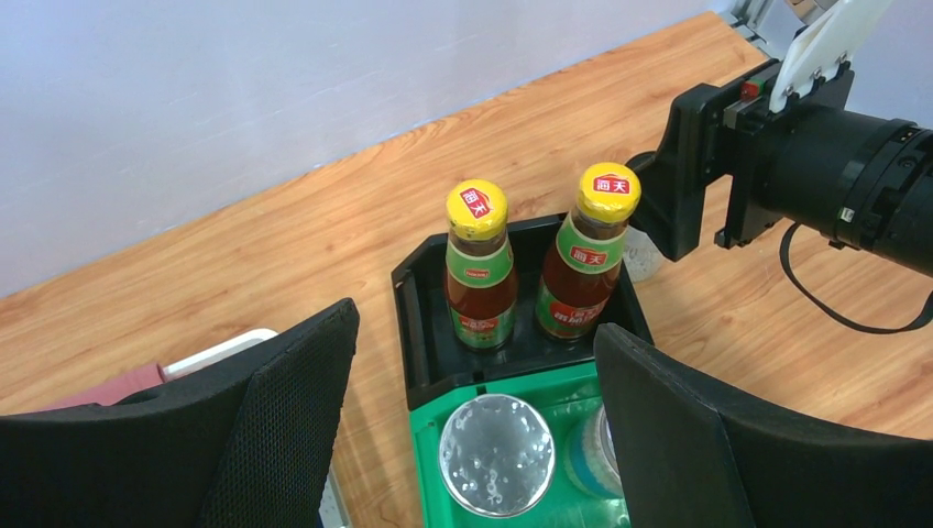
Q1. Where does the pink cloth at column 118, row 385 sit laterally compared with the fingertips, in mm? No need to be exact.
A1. For the pink cloth: 236 mm to the left.

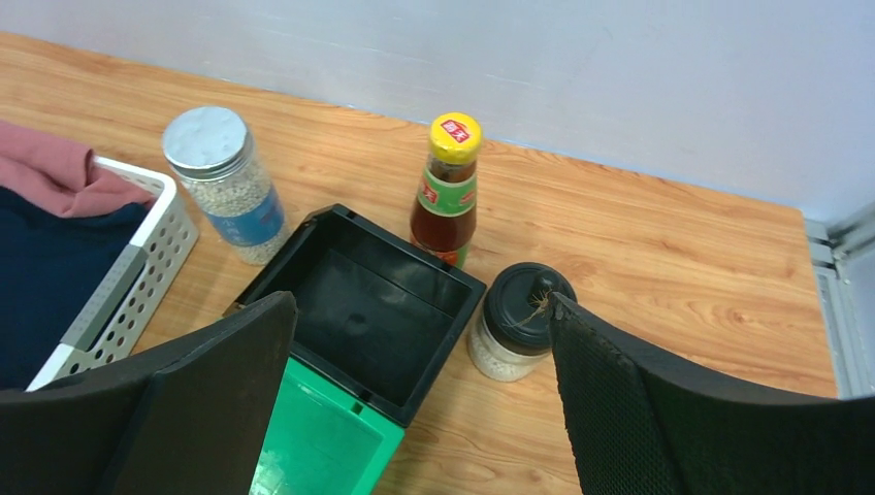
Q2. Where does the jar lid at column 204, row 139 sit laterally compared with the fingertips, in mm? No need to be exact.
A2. For the jar lid at column 204, row 139: 151 mm to the left.

